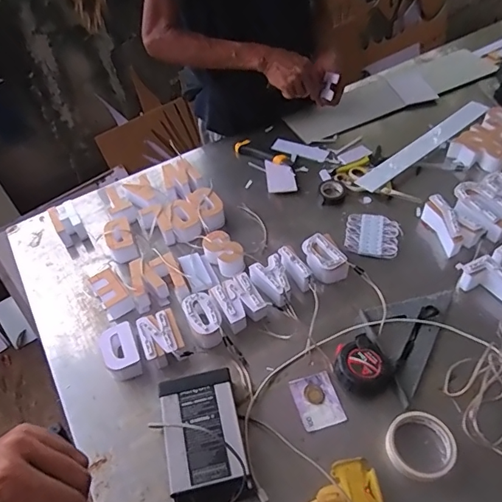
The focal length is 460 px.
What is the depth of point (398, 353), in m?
0.747
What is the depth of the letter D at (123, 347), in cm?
76.1
